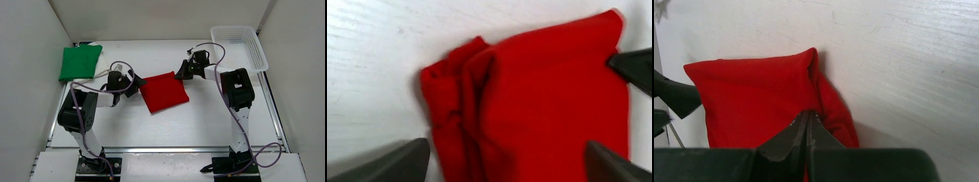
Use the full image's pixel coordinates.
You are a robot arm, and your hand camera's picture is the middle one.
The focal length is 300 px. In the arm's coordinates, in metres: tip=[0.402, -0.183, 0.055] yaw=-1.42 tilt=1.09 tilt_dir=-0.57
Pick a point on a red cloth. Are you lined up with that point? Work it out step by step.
Red cloth: pixel (536, 140)
Spot straight below the gripper: (465, 137)
Error right in the image: about 0.063 m
Error up in the image: about -0.013 m
Image right, in the arm's axes = (cos(yaw), sin(yaw)) = (cos(-1.42), sin(-1.42)) = (0.150, -0.989)
Image up, in the arm's axes = (-sin(yaw), cos(yaw)) = (0.989, 0.150)
Move = error right * image right + error up * image up = 0.063 * (0.150, -0.989) + (-0.013) * (0.989, 0.150) = (-0.003, -0.064) m
Goal = tip + move = (0.402, -0.183) + (-0.003, -0.064) = (0.399, -0.247) m
Length of the move = sqrt((-0.003)^2 + (-0.064)^2) = 0.064 m
Lined up (within 0.02 m)? 0.064 >= 0.02, so no
